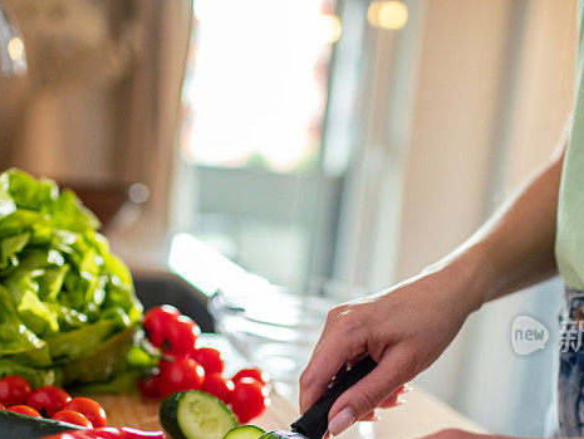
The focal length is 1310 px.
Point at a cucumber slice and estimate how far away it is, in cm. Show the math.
Pixel: (196, 418)
Edge pixels: (158, 410), (236, 425)
Apparent size = √((236 - 158)² + (425 - 410)²) = 79 px
Physical size ≈ 5.1 cm
Depth = focal length × physical size / apparent size = 1310 × 5.1 / 79 = 84.6 cm
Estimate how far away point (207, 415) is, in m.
0.841
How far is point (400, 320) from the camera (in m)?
0.795
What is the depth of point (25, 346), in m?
0.871
